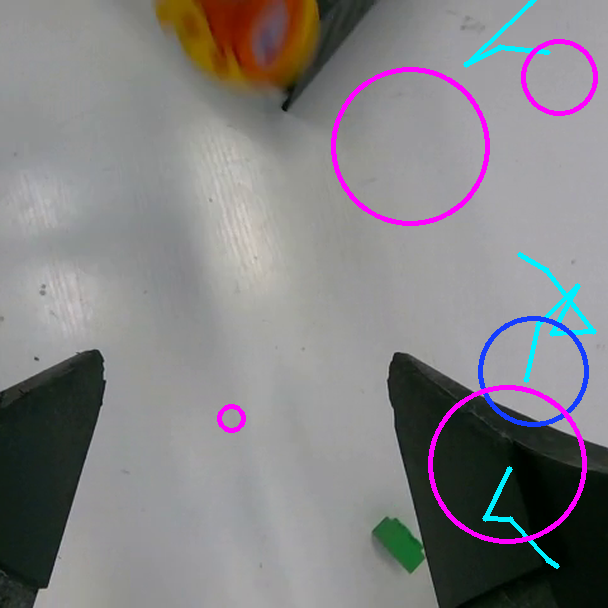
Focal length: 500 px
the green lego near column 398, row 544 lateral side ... Right
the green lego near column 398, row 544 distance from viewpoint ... 16 inches
